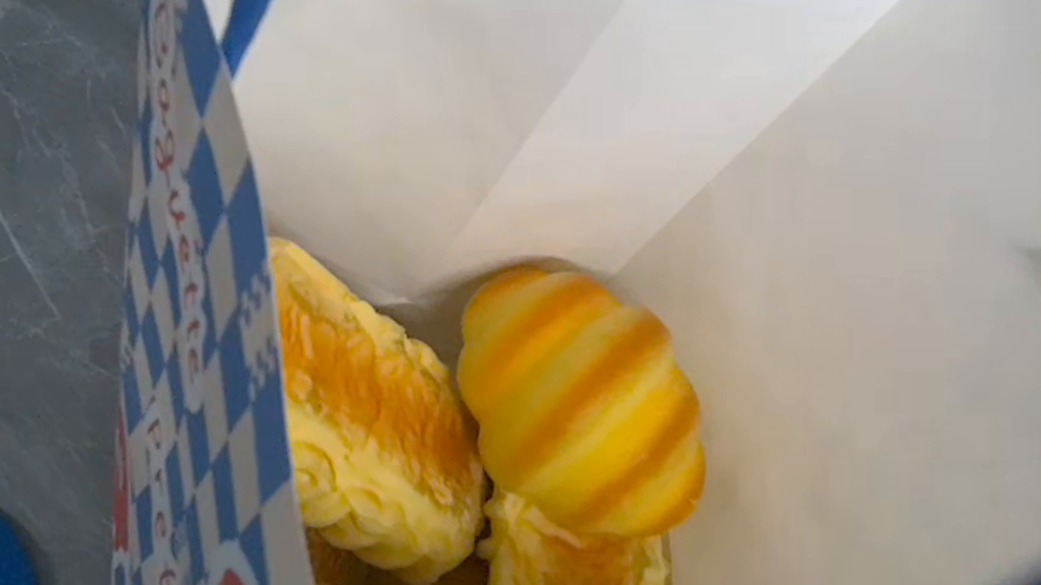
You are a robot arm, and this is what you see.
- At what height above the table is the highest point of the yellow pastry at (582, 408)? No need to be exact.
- It reaches 12 centimeters.
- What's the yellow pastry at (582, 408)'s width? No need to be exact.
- Close to 7 centimeters.
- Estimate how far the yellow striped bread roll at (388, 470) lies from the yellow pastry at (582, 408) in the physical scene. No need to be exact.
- It's about 6 centimeters.
